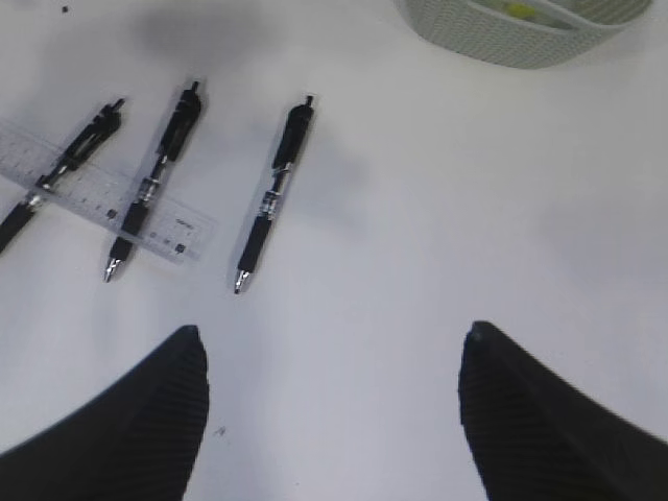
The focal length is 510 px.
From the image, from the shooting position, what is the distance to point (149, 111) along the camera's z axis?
0.361 meters

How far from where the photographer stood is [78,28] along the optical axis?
1.197 feet

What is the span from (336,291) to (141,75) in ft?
0.672

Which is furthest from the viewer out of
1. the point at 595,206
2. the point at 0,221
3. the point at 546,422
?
the point at 595,206

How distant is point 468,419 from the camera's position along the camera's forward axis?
0.112 metres

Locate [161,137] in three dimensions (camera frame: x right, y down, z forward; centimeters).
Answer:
(-12.2, -6.5, 35.9)

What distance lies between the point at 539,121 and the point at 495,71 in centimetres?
5.0

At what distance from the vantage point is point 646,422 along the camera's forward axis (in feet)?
1.174

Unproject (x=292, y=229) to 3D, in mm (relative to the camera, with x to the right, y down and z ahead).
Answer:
(-30, -1, 358)

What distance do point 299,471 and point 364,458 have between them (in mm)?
44

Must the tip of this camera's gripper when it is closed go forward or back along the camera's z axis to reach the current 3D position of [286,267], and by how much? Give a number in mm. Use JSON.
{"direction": "forward", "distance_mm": 232}

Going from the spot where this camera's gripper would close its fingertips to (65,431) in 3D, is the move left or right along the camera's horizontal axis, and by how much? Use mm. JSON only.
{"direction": "left", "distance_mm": 39}

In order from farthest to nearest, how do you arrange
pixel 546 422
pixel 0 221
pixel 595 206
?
pixel 595 206 > pixel 0 221 > pixel 546 422

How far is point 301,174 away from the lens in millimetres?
363

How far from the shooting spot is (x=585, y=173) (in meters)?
0.380

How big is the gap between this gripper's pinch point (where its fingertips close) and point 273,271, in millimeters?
235

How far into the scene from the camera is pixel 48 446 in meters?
0.072

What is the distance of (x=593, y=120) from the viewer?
1.270 feet

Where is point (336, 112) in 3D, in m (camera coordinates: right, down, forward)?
(0.000, -0.086, 0.372)

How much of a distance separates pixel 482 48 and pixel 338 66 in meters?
0.103

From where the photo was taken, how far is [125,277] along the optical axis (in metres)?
0.344

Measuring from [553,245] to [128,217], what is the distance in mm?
296

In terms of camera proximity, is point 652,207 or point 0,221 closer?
point 0,221

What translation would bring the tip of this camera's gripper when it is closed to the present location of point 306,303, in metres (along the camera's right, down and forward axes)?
(-0.019, 0.024, 0.230)

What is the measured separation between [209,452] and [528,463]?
0.966 ft

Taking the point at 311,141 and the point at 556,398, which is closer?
the point at 556,398
